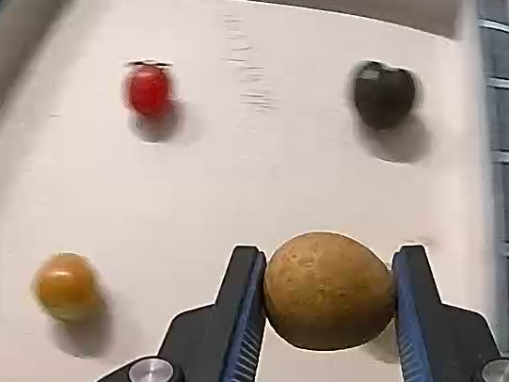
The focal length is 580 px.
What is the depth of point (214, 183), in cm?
21.1
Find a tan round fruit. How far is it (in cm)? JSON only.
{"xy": [331, 296], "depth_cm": 10.3}
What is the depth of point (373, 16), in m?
0.280
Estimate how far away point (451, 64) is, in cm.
26.4
